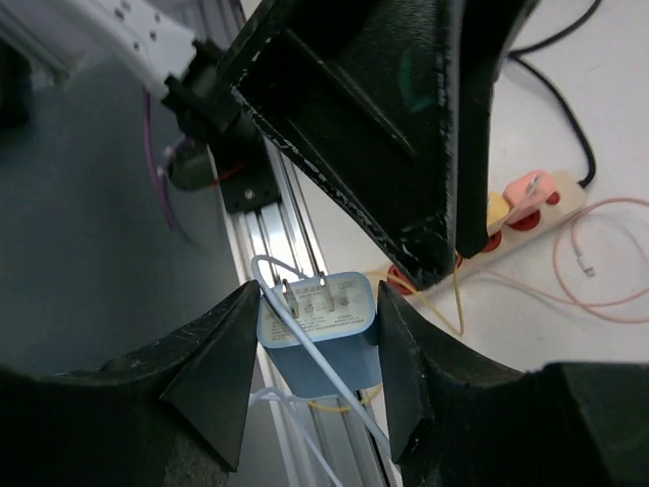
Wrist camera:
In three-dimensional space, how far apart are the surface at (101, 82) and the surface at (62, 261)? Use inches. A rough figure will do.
About 12 inches
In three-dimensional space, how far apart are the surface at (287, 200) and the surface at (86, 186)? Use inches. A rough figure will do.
About 12 inches
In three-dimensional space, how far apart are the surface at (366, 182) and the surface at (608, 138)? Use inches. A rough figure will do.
About 18 inches
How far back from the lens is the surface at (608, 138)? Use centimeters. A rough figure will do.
About 44 centimeters
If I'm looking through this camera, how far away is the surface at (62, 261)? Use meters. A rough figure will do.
About 0.53 meters
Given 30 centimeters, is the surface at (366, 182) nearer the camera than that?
Yep
